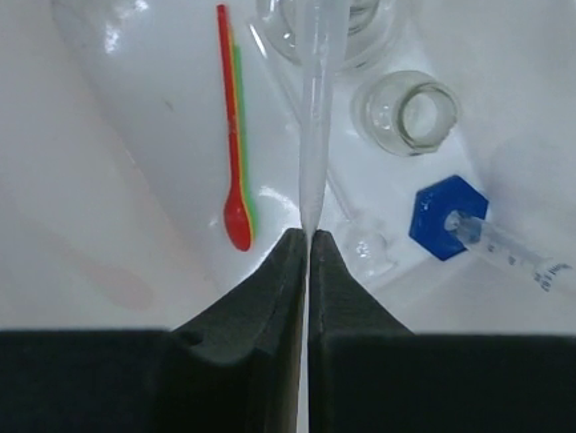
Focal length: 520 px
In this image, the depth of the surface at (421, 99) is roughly 24.4 centimetres.
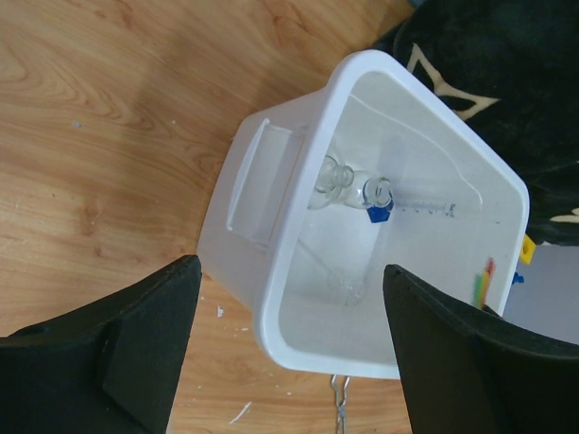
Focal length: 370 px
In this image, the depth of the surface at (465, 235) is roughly 46.1 centimetres.
